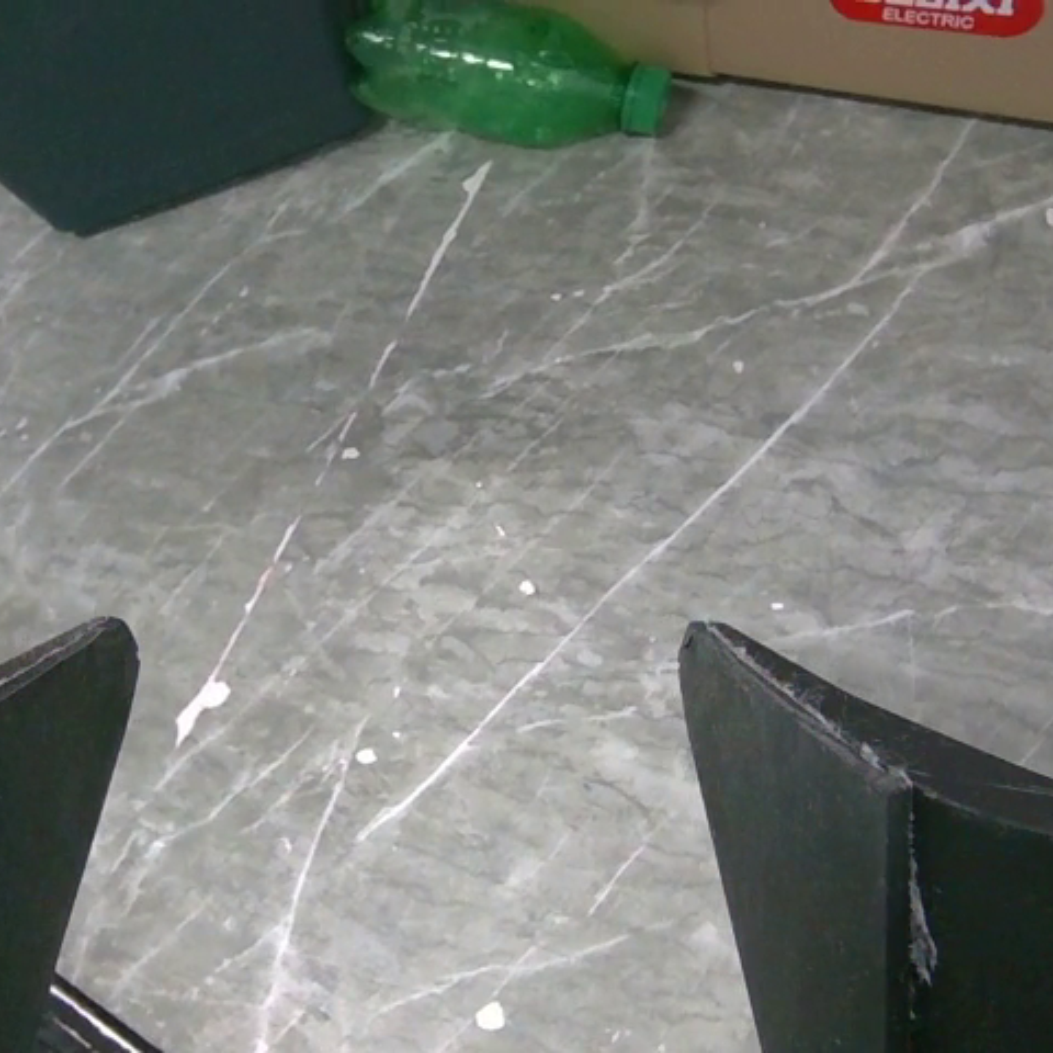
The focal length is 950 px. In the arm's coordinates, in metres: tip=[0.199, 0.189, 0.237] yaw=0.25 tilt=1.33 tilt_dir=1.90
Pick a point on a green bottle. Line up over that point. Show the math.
Green bottle: at (499, 71)
Going straight down, the gripper lands at: (634, 835)
Gap right in the picture ~ -0.028 m
Gap up in the picture ~ 0.351 m
Picture right, in the arm's axes = (cos(yaw), sin(yaw)) = (cos(0.25), sin(0.25)) = (0.969, 0.247)
Picture up, in the arm's axes = (-sin(yaw), cos(yaw)) = (-0.247, 0.969)
Move = gap right * picture right + gap up * picture up = -0.028 * (0.969, 0.247) + 0.351 * (-0.247, 0.969) = (-0.114, 0.333) m
Goal = tip + move = (0.199, 0.189) + (-0.114, 0.333) = (0.085, 0.522) m
Length of the move = sqrt((-0.114)**2 + 0.333**2) = 0.352 m
Lined up before moving (within 0.02 m)? 0.352 >= 0.02, so no
